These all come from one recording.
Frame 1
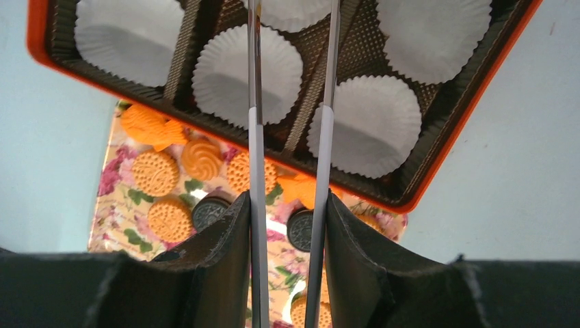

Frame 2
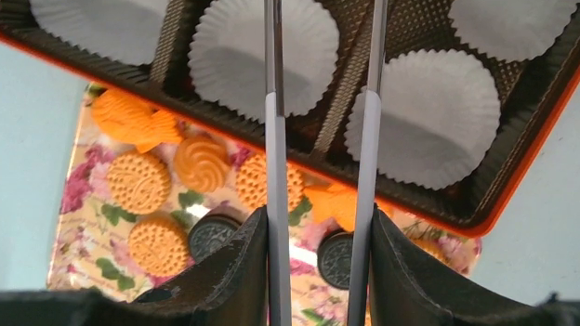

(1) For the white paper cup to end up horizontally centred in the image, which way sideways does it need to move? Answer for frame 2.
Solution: left
